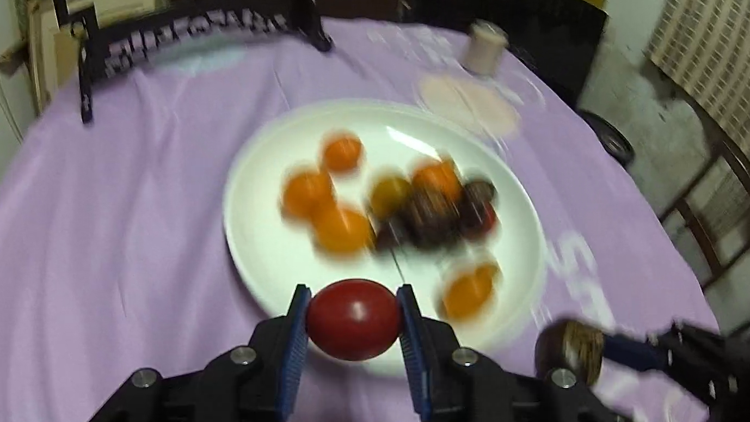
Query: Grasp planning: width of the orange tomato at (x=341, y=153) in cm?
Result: Approx. 3.4 cm.
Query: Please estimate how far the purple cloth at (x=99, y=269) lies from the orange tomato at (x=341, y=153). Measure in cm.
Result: Approx. 22.3 cm.
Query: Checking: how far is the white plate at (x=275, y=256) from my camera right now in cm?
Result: Approx. 22.9 cm.
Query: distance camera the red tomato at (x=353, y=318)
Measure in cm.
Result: Approx. 9.9 cm.
